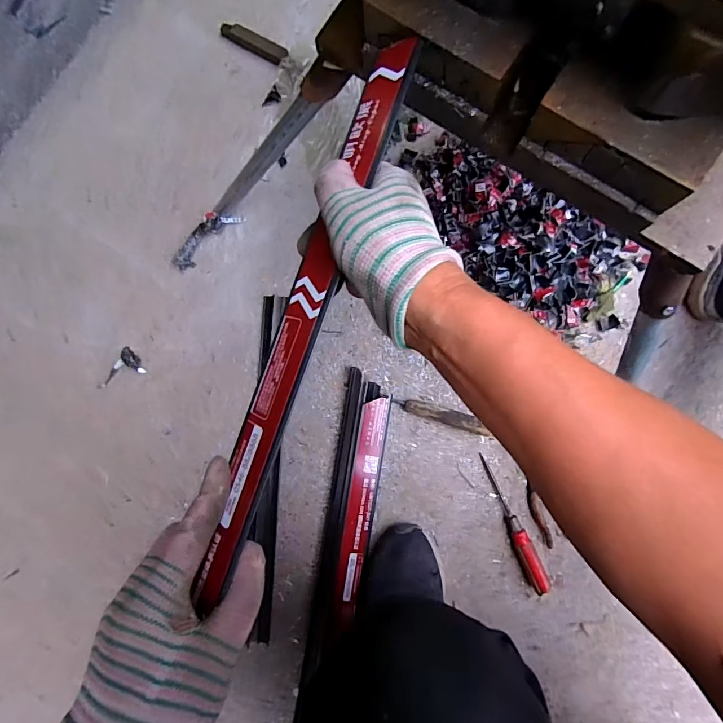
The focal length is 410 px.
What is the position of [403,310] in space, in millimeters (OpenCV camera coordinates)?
(24, -29, 231)

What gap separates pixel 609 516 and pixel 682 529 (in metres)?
0.028

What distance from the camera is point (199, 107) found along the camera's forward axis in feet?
2.241

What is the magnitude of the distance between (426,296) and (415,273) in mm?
14

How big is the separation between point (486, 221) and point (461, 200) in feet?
0.163

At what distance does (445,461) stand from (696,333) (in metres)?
0.413

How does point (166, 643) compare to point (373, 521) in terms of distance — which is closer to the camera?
point (166, 643)

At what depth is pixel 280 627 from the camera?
63.1 centimetres

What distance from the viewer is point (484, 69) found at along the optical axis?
26.6 centimetres

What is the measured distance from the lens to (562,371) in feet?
0.681

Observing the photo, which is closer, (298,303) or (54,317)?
(298,303)

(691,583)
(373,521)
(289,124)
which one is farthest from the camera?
(373,521)

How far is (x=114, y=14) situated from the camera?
0.743 metres

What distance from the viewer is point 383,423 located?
0.616 m

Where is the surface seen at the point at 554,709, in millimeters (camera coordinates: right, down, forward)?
(270, 487, 571)

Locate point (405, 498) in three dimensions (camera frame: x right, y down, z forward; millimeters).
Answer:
(67, 207, 618)

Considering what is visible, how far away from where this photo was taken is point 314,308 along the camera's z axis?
0.881 feet

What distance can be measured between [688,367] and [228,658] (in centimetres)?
67.4

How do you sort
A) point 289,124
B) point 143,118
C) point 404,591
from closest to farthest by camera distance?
point 289,124
point 404,591
point 143,118

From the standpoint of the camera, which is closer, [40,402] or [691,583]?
[691,583]

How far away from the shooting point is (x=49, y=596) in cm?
72.4

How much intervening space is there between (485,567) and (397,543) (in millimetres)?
138

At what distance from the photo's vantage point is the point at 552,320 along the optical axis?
610 mm
